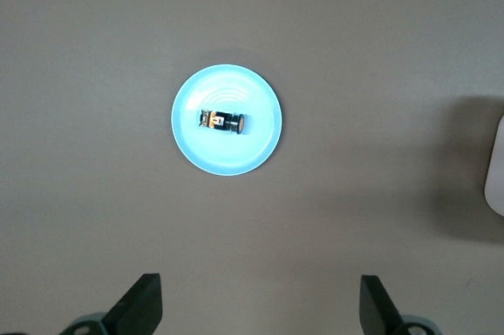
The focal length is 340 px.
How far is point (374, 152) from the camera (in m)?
0.590
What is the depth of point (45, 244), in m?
0.622
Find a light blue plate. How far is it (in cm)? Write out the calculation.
Location: (223, 88)
Edges: (226, 64), (226, 175)
Size in the image = 175 − 64 = 111 px
Physical size ≈ 18.6 cm
Distance = focal length × physical size / size in the image = 340 × 18.6 / 111 = 57.0 cm
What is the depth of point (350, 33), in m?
0.562
